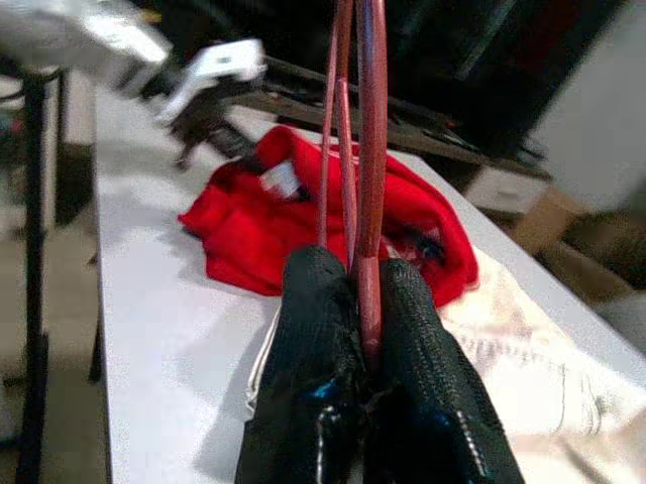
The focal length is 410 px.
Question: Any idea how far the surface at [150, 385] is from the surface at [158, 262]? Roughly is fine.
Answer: 13cm

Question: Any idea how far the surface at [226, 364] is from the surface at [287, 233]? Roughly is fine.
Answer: 15cm

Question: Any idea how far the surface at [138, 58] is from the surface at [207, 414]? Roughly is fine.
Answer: 29cm

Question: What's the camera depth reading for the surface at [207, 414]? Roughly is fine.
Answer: 27cm

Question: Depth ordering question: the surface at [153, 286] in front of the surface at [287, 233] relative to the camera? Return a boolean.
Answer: true

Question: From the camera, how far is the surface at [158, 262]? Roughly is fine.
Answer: 38cm

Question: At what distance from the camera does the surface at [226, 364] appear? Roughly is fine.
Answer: 31cm

